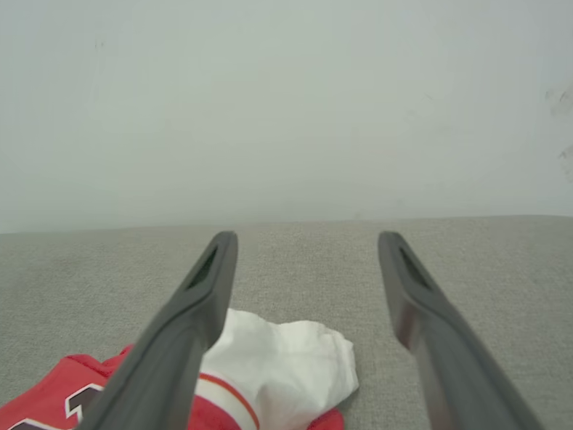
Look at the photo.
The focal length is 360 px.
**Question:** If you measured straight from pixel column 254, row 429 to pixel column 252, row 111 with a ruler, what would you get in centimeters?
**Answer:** approx. 50.4 centimeters

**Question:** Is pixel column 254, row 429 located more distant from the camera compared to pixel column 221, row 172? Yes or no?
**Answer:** no

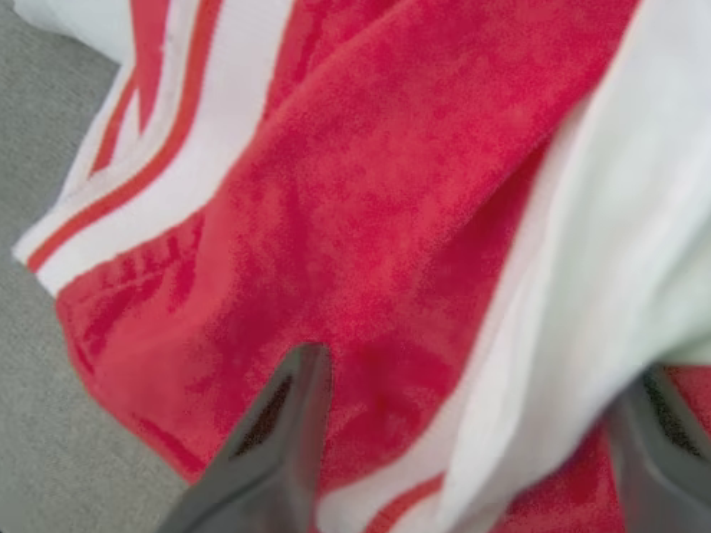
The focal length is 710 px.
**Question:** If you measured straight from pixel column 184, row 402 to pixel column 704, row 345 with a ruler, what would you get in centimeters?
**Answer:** approx. 7.9 centimeters

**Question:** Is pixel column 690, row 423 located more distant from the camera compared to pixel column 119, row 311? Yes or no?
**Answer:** no

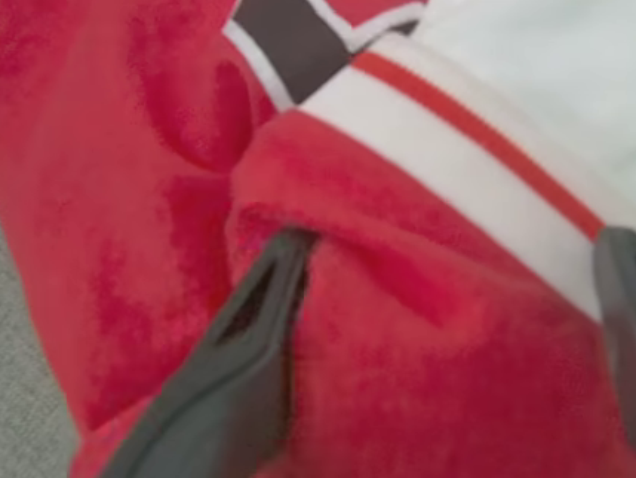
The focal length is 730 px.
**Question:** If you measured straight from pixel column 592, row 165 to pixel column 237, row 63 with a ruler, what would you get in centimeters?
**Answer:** approx. 6.0 centimeters

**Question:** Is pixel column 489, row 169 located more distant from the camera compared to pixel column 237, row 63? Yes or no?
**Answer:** no

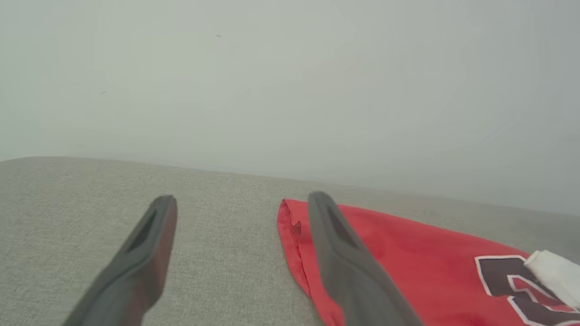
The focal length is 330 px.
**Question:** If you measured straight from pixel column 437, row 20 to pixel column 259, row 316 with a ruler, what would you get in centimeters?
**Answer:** approx. 52.5 centimeters

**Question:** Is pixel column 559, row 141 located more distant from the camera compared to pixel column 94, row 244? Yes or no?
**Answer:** yes

